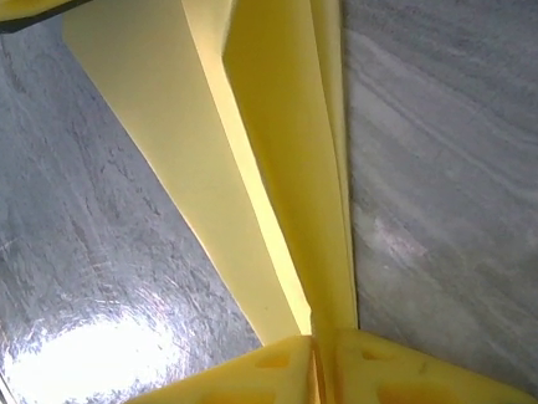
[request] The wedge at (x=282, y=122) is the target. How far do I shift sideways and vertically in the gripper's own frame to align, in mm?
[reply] left by 9, then up by 40
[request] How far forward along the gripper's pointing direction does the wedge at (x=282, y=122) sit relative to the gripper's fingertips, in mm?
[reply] 22
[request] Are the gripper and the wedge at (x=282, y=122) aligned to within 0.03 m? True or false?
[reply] false
